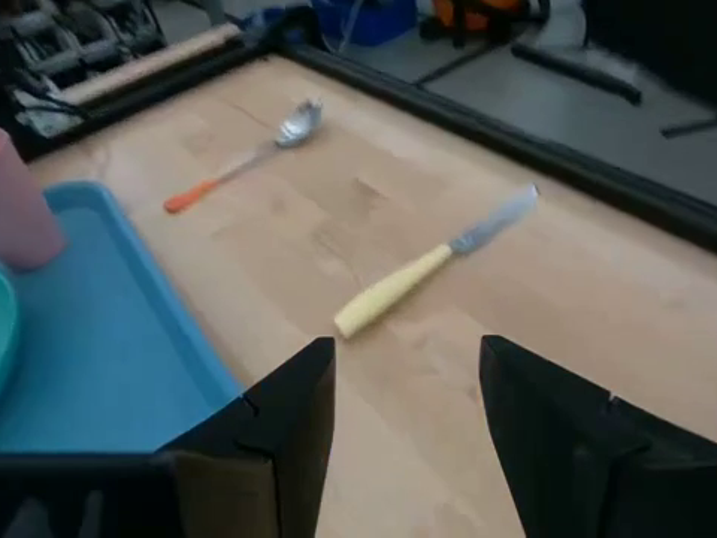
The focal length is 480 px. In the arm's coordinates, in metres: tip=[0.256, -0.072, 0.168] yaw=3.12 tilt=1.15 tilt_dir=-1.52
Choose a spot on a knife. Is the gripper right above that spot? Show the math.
Knife: at (432, 266)
Going straight down, the gripper lands: below the picture
Offset right in the picture: about 0.016 m
Offset up in the picture: about 0.201 m
Picture right, in the arm's axes = (cos(yaw), sin(yaw)) = (cos(3.12), sin(3.12)) = (-1.000, 0.022)
Picture up, in the arm's axes = (-sin(yaw), cos(yaw)) = (-0.022, -1.000)
Move = offset right * picture right + offset up * picture up = 0.016 * (-1.000, 0.022) + 0.201 * (-0.022, -1.000) = (-0.020, -0.201) m
New position = tip + move = (0.256, -0.072) + (-0.020, -0.201) = (0.236, -0.273) m
Length of the move = sqrt((-0.020)^2 + (-0.201)^2) = 0.202 m
Lined up (within 0.02 m)? 0.202 >= 0.02, so no
